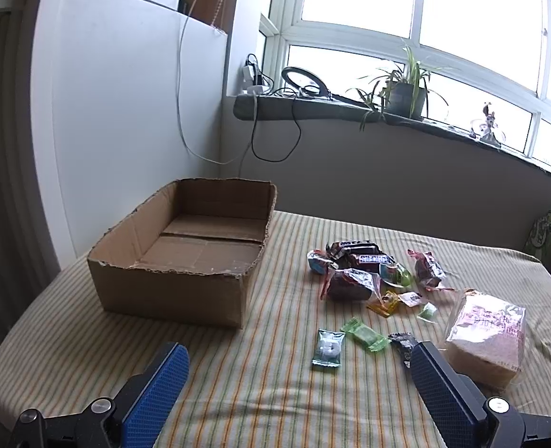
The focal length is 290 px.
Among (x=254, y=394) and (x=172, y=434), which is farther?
(x=254, y=394)

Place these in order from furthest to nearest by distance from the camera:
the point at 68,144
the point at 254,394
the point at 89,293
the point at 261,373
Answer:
the point at 68,144 > the point at 89,293 > the point at 261,373 > the point at 254,394

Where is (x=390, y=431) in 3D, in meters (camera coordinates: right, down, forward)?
(0.084, 0.152, 0.165)

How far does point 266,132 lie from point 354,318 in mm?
685

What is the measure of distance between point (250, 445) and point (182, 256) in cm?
25.4

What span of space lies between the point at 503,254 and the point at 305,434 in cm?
51.6

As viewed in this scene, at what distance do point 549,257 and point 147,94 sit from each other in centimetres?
124.7

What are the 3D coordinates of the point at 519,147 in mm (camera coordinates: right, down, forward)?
(1502, -552, 1325)

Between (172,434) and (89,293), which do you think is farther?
(89,293)

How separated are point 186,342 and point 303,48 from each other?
1.60 meters

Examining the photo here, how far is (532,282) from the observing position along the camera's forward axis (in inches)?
14.28

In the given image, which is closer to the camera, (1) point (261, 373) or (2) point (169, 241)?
(1) point (261, 373)

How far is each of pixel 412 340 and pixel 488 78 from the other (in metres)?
1.75

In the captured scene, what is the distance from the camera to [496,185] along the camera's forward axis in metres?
0.76

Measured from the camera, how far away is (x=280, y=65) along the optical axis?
141.8 cm

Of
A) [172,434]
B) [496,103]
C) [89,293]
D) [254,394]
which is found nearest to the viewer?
[172,434]

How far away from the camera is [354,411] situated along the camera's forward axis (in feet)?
0.60

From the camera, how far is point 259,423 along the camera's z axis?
17.3 centimetres

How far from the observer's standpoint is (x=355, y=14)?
1253mm

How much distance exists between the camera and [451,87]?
130.6 centimetres

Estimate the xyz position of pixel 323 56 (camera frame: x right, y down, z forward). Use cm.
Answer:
(24.1, -92.7, 140.2)

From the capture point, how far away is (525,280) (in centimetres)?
36.9

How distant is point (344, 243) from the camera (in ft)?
1.30
